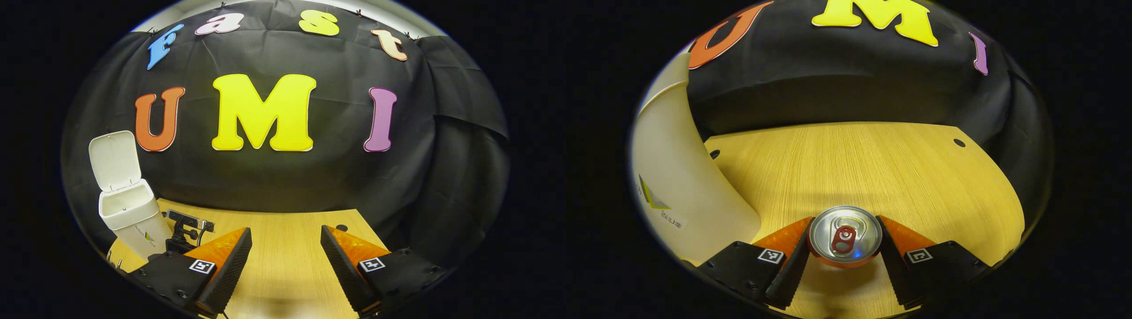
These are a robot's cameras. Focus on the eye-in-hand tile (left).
- Okay, pixel (350, 244) versus pixel (358, 213): which one's closer to the camera?
- The nearer one is pixel (350, 244).
- Estimate the camera's range to the table at (284, 233). Answer in cm. Round it.
- 55 centimeters from the camera.
- Compared with pixel (280, 197), is pixel (229, 145) closer to the camera? Write 1 for yes and 0 for no.
- 1
- Along the viewing direction, how far away is pixel (231, 256) (cm)? Round it.
- The camera is 8 centimeters from pixel (231, 256).
- What is the direct line distance between pixel (229, 145) and the table at (284, 233) (cm)? Round it.
- I get 45 centimeters.
